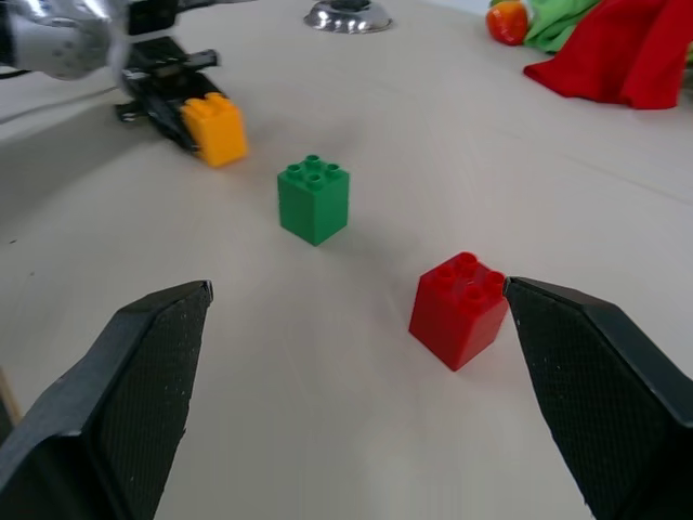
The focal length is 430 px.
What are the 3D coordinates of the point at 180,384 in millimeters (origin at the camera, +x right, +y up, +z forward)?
(-31, -24, 81)

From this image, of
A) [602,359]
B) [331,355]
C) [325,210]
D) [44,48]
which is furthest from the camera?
[44,48]

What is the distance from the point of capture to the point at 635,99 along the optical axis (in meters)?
0.426

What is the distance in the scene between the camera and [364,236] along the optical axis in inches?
10.66

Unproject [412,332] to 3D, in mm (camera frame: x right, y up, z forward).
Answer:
(35, -37, 213)

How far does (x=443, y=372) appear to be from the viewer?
0.198 meters

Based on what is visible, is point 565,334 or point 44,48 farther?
point 44,48

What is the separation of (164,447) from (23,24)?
1.161 feet

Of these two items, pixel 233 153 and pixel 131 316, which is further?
pixel 233 153

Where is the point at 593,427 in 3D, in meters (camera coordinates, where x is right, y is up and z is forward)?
(0.041, -0.028, 0.069)

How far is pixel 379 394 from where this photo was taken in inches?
7.43

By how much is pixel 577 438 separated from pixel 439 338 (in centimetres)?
12.4

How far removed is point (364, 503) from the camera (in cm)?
15.5

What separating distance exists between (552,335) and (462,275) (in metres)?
0.114

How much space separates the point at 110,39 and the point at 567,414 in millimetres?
389

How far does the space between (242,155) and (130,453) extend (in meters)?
0.297

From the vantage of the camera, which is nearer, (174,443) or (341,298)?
(174,443)

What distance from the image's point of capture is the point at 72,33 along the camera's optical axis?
1.026 feet

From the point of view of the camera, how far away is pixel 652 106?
436mm

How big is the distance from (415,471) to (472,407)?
39 millimetres

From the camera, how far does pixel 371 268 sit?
249mm

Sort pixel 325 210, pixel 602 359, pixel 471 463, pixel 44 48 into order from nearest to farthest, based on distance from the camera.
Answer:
pixel 602 359, pixel 471 463, pixel 325 210, pixel 44 48

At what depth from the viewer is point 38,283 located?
23.5cm
